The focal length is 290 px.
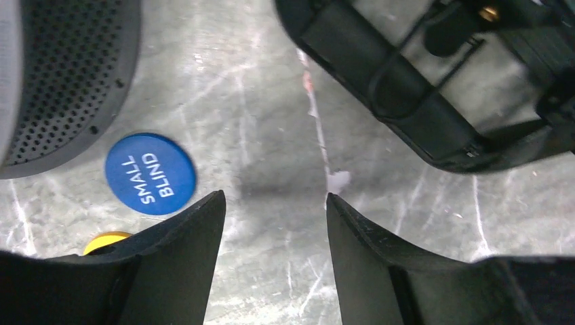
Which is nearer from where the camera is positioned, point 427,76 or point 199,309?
point 199,309

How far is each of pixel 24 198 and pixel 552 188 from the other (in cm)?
30.6

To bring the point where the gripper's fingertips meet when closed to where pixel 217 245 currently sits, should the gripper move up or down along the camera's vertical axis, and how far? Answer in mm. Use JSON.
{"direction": "down", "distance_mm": 20}

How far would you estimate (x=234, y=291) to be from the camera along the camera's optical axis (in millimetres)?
197

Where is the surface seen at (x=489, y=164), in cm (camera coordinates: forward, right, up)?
(13.3, 9.3, 0.0)

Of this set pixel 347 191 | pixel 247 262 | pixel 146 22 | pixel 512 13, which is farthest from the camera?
pixel 247 262

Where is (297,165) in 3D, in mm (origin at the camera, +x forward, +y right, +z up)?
(161, 6, -1)

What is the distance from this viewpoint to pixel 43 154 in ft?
0.525

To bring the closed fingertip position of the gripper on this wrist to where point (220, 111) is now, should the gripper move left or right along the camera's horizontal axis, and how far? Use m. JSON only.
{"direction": "left", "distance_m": 0.028}

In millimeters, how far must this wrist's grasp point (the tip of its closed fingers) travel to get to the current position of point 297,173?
22

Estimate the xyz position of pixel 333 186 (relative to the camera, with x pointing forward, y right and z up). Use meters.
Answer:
(0.166, 0.026, -0.013)

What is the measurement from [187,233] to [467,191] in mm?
154

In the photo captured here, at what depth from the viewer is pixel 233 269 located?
0.190 m

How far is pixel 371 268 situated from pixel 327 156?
9.3cm

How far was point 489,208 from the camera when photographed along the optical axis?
17.1 centimetres

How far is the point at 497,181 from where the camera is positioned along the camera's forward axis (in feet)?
0.538

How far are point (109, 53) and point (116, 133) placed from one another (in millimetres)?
40

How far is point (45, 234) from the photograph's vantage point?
0.591 ft

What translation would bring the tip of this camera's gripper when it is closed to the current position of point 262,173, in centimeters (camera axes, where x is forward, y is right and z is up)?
(1.4, -0.8, 1.2)

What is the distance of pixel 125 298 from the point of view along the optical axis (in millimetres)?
59

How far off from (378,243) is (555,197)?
15.5 cm

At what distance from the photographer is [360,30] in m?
0.115

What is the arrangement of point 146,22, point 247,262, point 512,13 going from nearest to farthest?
point 512,13
point 146,22
point 247,262

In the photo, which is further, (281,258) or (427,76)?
(281,258)

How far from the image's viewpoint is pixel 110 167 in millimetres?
160

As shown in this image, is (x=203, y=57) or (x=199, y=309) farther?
(x=203, y=57)

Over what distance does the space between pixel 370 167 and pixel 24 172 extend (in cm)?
19.4
